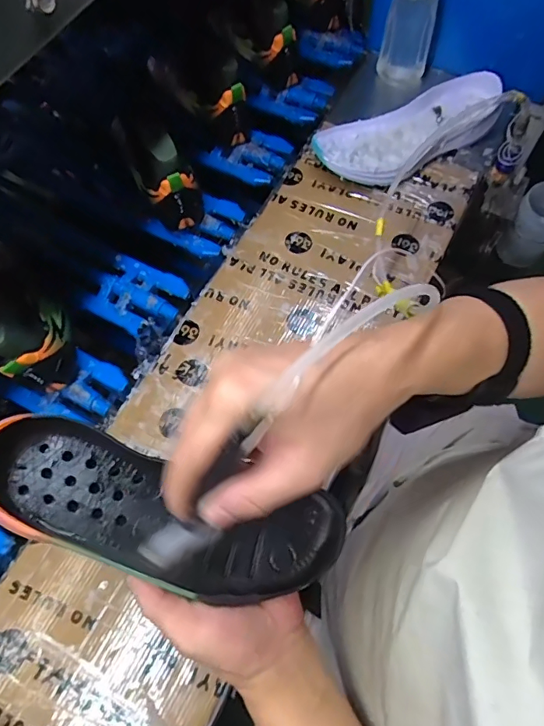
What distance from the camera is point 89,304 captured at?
0.64 metres

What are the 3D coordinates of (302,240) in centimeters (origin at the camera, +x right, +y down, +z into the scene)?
(3.9, -15.7, 61.1)

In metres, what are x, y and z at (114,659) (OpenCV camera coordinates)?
(-0.142, 0.266, 0.454)

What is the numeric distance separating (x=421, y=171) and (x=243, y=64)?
1.203 ft

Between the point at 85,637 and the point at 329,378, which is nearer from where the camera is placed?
the point at 329,378

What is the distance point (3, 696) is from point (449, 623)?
402 millimetres

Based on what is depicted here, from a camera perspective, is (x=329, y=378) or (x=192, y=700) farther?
(x=192, y=700)

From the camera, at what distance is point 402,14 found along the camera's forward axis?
0.63m

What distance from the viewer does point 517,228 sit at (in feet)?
2.35

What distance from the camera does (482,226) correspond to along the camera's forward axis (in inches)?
28.69

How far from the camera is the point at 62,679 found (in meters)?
0.45

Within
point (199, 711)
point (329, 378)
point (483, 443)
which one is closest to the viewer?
point (329, 378)

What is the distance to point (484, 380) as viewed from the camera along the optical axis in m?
0.31

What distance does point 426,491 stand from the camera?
1.330 feet

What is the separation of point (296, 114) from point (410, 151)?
233 mm

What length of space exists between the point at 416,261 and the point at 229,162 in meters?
0.33

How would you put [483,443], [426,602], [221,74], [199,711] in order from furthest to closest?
[221,74], [483,443], [199,711], [426,602]

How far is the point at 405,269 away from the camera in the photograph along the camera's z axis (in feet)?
1.95

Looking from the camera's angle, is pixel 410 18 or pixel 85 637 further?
pixel 410 18

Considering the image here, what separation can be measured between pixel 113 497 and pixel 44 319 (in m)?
0.29

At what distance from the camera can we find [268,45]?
0.74 m

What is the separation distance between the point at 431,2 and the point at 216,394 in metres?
0.66

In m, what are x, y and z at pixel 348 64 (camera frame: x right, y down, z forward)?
(0.135, -0.530, 0.828)
